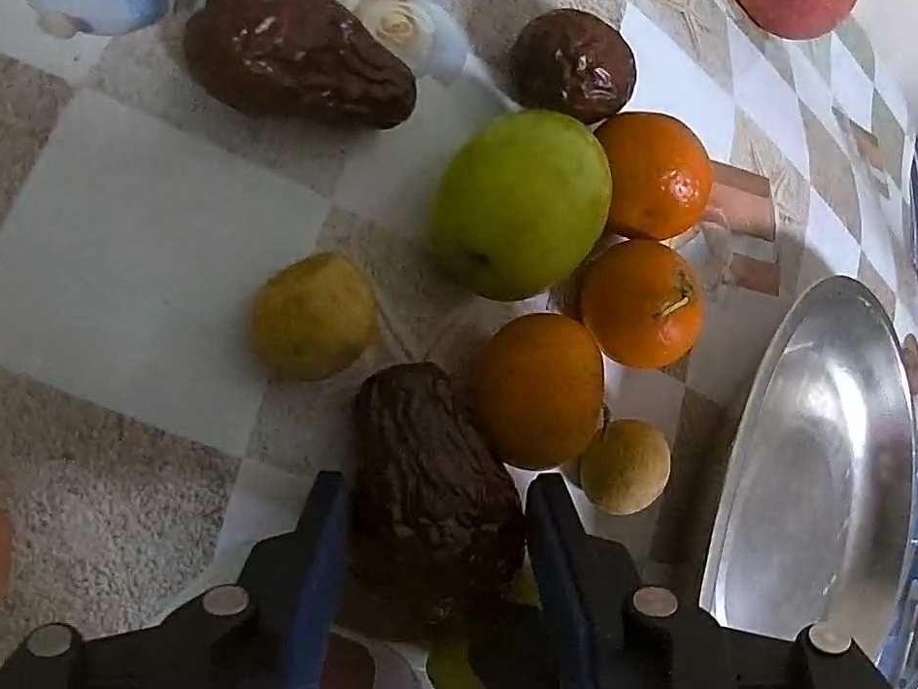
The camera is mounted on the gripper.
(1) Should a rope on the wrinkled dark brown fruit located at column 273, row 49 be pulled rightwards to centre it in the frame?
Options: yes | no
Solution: yes
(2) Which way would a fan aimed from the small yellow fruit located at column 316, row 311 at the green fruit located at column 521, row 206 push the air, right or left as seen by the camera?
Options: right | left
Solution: right
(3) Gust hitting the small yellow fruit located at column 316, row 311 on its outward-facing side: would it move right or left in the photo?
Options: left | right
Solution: right
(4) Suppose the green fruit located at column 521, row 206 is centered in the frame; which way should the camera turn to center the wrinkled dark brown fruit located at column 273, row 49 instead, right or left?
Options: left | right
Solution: left
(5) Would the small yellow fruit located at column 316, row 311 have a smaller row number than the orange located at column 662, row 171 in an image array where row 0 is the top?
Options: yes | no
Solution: no
